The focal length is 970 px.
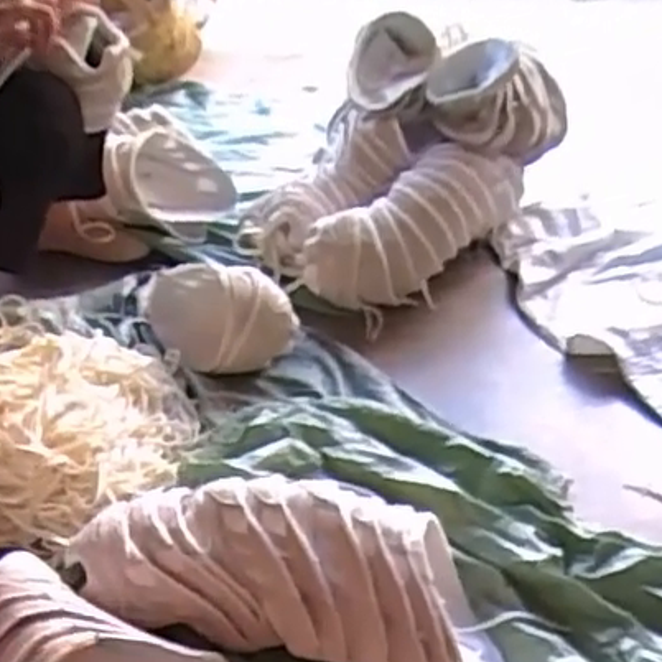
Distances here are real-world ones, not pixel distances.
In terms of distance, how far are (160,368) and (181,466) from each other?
190 millimetres

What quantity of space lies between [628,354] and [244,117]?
3.373ft

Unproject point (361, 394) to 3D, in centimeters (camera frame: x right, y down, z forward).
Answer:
(4.3, 9.0, 136.5)

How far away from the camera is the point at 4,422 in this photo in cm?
109.3

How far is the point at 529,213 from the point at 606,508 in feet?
2.198

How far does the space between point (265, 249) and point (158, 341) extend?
23.6cm

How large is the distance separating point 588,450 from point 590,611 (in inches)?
12.52

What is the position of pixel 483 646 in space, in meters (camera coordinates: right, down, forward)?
(0.162, 0.336, 1.023)

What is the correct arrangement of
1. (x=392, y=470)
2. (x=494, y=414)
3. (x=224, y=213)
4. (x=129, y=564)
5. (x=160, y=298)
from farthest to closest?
1. (x=224, y=213)
2. (x=160, y=298)
3. (x=494, y=414)
4. (x=392, y=470)
5. (x=129, y=564)

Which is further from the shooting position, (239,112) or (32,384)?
(239,112)

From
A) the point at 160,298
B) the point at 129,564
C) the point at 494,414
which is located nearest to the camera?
the point at 129,564

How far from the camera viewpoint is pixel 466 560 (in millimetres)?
1076

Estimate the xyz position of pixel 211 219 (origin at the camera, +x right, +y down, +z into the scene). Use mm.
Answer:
(-206, -191, 1664)

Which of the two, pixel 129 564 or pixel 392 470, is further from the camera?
pixel 392 470

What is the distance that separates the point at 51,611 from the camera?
34.70 inches

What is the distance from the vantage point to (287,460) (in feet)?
3.756

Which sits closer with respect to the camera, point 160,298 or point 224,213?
point 160,298

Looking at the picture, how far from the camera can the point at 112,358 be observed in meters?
1.288

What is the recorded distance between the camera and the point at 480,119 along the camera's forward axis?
1579 mm

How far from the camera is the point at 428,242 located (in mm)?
1522

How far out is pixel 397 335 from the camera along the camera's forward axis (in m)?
1.513

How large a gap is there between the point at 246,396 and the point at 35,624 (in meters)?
0.535

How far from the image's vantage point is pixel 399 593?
0.934 meters
